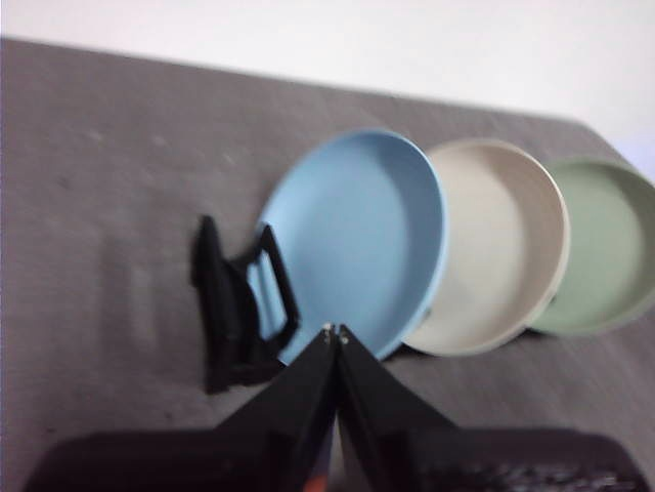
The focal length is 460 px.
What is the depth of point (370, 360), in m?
0.11
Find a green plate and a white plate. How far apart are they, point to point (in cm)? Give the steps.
Green plate: pixel (606, 289), depth ≈ 47.4 cm
White plate: pixel (510, 231), depth ≈ 41.3 cm
Gap in the image plane ≈ 13.3 cm
Depth gap = 47.4 - 41.3 = 6.1 cm
Total distance = √(gap in the image plane² + depth gap²) = √(13.3² + 6.1²) = 14.6 cm
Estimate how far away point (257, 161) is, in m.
0.60
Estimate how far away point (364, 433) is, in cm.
8.3
